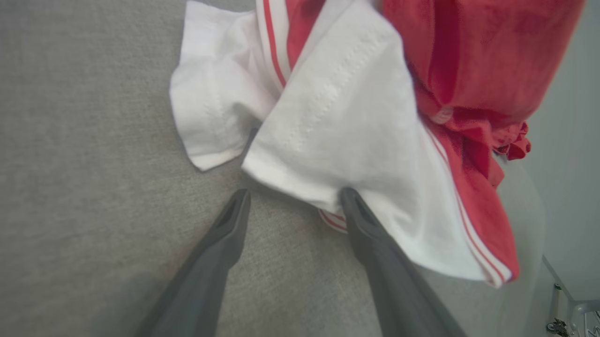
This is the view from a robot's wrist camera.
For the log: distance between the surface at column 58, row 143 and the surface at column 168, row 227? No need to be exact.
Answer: roughly 2 inches
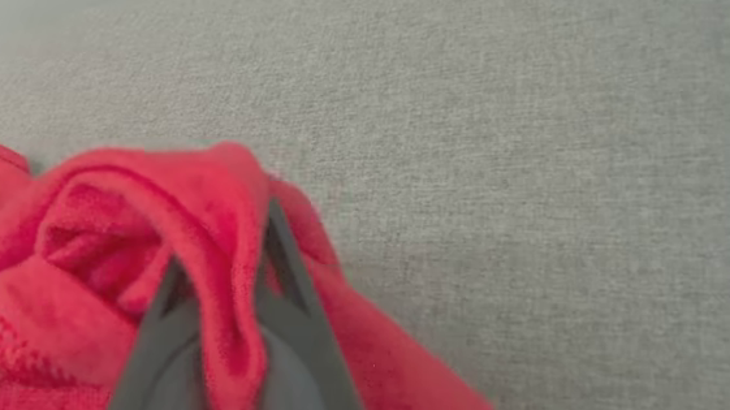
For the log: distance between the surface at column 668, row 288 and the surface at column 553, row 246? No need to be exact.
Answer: roughly 1 inch
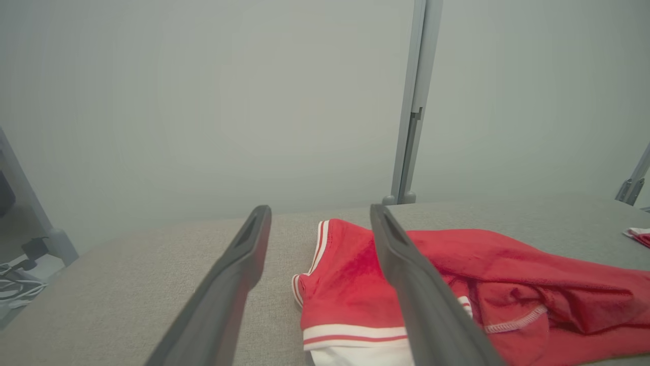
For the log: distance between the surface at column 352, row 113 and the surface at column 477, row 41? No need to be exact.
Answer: roughly 15 inches
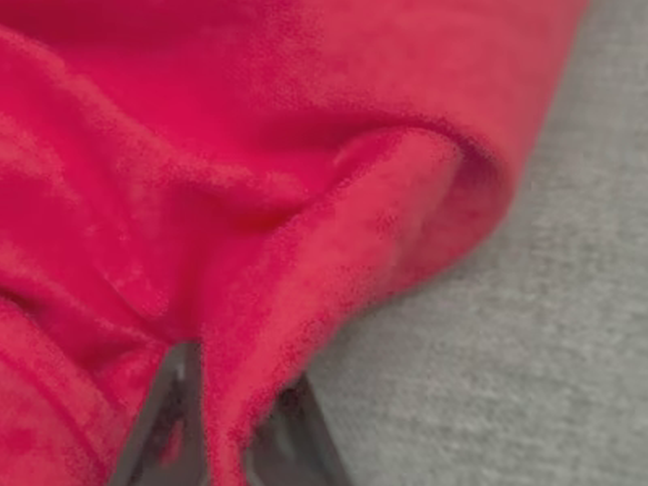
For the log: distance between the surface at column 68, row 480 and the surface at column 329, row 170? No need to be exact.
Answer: roughly 2 inches
